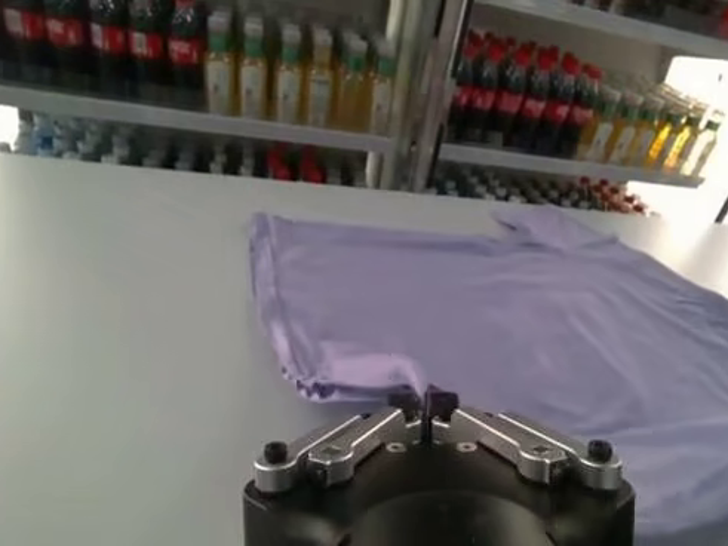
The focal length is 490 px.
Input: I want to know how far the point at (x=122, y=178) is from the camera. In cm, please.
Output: It's about 58.6 centimetres away.
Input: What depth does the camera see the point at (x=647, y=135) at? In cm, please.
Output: Roughly 131.1 centimetres.
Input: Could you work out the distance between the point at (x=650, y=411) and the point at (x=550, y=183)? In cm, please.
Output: Straight line: 129.5 centimetres.
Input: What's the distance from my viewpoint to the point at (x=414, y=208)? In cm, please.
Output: Roughly 66.6 centimetres from the viewpoint.
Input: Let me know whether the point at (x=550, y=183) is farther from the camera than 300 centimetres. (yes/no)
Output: no
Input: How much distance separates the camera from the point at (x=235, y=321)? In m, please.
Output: Looks like 0.406 metres.
